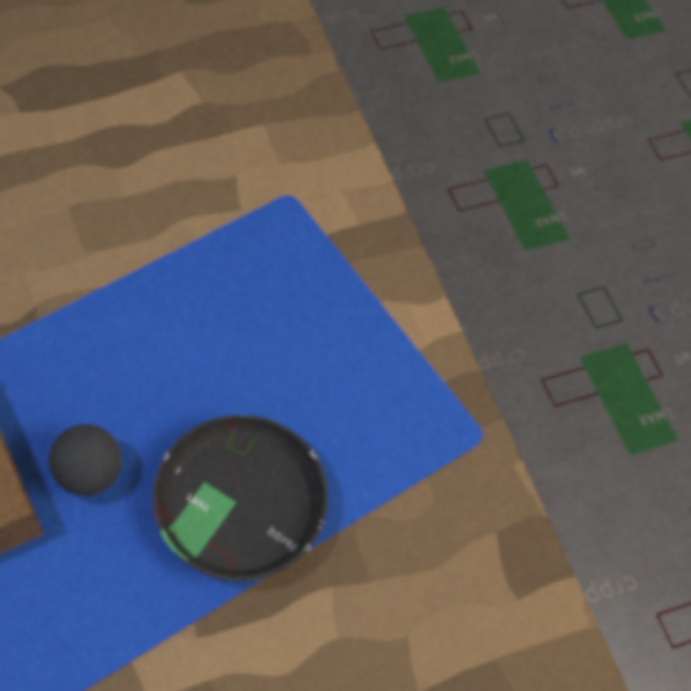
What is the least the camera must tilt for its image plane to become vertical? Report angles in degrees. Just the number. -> 60
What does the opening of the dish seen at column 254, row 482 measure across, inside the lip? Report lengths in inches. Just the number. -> 4
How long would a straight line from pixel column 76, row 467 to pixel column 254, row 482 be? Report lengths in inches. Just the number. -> 4
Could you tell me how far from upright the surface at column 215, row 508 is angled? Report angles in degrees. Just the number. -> 90
